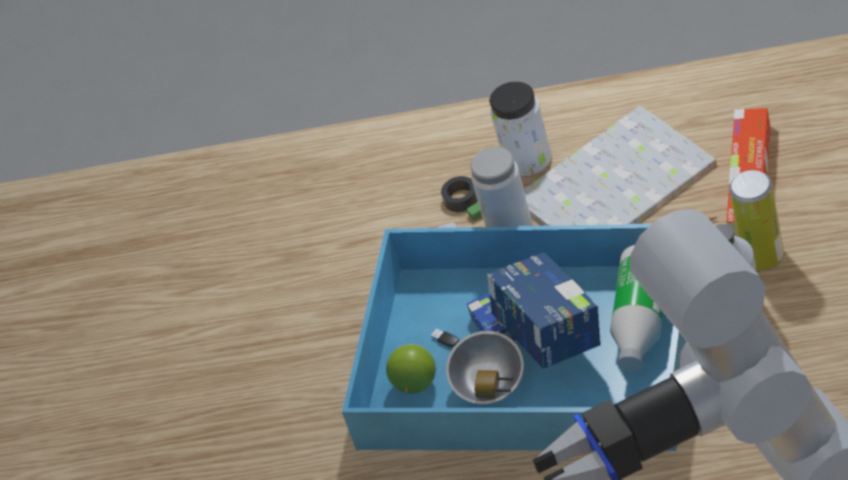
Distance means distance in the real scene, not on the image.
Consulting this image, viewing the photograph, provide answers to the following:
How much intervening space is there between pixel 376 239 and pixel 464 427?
0.399m

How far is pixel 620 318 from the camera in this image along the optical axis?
3.295 metres

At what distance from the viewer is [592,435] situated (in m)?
2.823

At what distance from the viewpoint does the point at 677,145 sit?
3.545 metres

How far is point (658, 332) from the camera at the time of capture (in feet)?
10.829

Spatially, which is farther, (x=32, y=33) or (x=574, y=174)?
(x=32, y=33)

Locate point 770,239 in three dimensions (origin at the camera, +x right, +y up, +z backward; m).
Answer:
(0.429, 0.001, -3.340)

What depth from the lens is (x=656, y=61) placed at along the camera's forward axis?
4.806 metres

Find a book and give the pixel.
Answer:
(619, 175)

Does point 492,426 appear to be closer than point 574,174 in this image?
Yes

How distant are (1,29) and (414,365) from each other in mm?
2176

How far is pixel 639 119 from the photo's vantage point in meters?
3.593

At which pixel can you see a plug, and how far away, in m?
(489, 384), 3.301 m

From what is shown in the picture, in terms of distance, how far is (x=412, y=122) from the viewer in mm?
3698

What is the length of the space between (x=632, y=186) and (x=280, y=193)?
1.603 feet

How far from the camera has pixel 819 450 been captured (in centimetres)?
294.5

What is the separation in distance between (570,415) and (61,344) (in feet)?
2.443

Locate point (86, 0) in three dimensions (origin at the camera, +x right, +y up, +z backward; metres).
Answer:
(-0.658, 0.467, -5.262)

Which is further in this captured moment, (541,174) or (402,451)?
(541,174)
